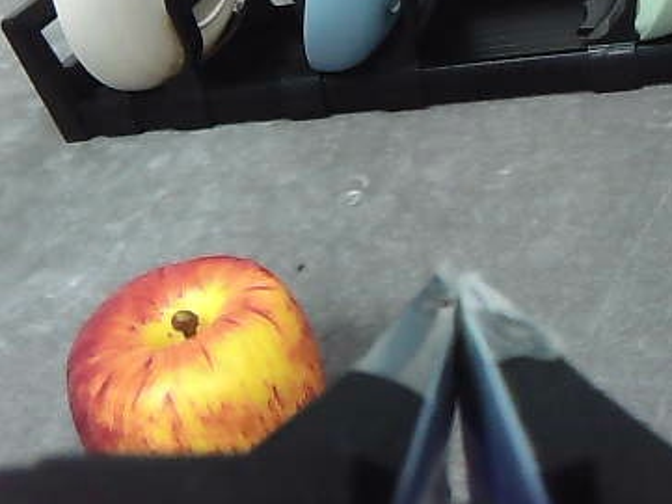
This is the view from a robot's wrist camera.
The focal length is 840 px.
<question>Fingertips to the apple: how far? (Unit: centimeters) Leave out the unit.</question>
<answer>11.9</answer>
